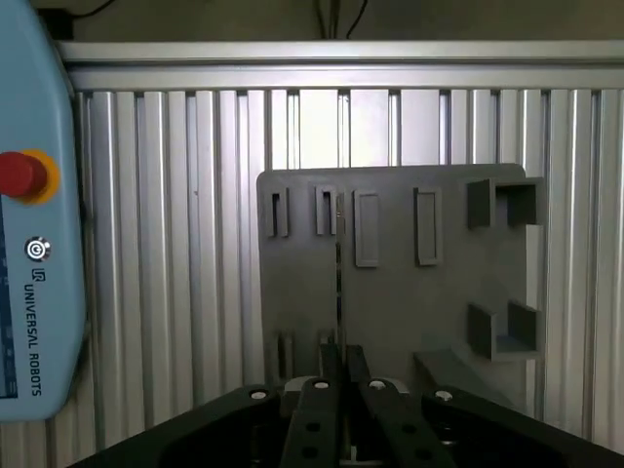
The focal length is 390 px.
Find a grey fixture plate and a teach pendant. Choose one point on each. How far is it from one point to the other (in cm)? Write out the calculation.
Grey fixture plate: pixel (409, 303), depth ≈ 29.7 cm
Teach pendant: pixel (28, 244), depth ≈ 26.1 cm
Offset in the image plane ≈ 27.5 cm
Depth offset = 29.7 - 26.1 = 3.6 cm
Total distance = √(offset in the image plane² + depth offset²) = √(27.5² + 3.6²) = 27.7 cm
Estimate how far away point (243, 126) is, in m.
0.30
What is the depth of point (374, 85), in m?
0.30
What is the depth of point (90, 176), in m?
0.30
